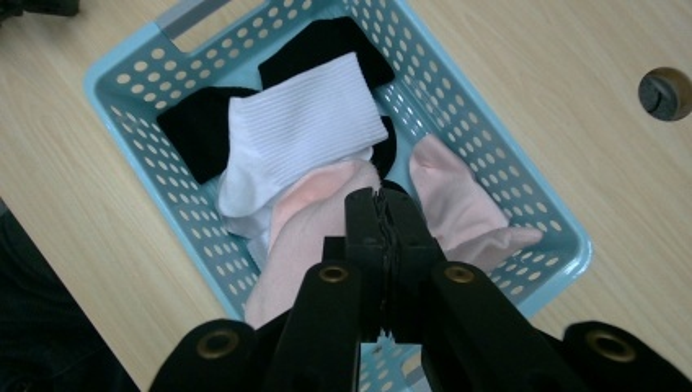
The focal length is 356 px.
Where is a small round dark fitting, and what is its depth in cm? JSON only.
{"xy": [665, 92], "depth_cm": 31.5}
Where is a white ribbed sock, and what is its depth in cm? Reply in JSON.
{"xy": [300, 133], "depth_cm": 27.0}
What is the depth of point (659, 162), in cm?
30.4
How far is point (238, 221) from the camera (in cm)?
28.8
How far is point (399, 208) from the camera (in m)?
0.096
